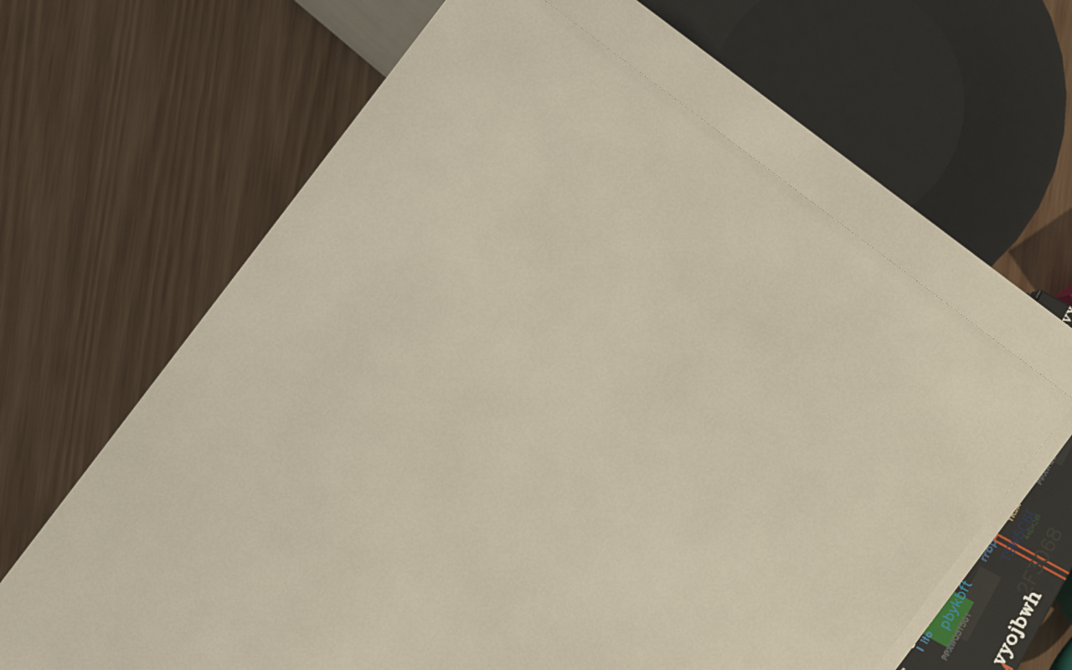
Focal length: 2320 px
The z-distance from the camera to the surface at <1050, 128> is 116 cm.
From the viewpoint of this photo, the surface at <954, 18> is 117 cm away.
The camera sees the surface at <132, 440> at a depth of 55 cm.
